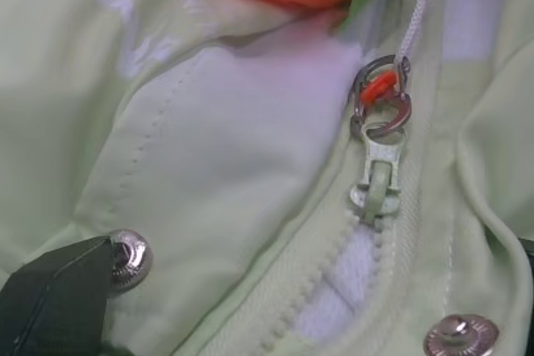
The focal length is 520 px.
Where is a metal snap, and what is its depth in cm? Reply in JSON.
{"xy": [459, 339], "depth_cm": 8.1}
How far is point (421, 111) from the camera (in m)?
0.119
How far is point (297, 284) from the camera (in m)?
0.098
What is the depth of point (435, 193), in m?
0.105
